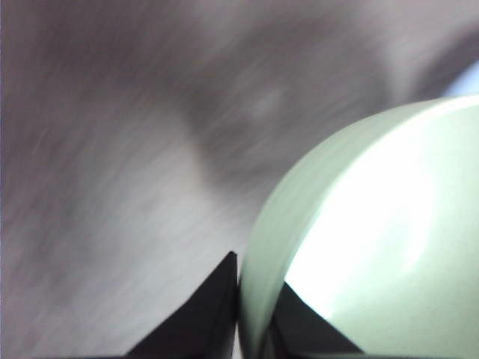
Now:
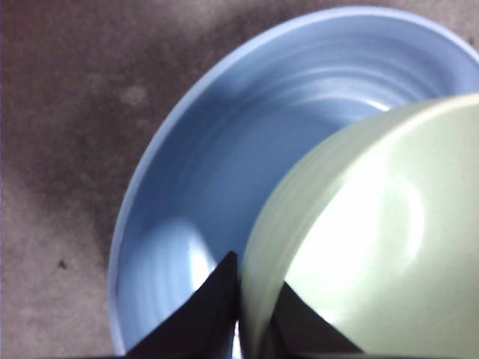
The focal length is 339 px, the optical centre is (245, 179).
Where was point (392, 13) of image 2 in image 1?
out of view
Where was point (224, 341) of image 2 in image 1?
on the gripper
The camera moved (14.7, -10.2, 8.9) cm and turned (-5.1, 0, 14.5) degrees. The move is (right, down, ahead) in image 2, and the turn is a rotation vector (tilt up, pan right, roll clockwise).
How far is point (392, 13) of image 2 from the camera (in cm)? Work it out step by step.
In image 1: out of view, so can't triangulate
Depth by eye ~ 13.6 cm
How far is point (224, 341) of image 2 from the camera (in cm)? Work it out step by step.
In image 1: it moves with the camera, so can't triangulate
Depth by eye ~ 9.1 cm
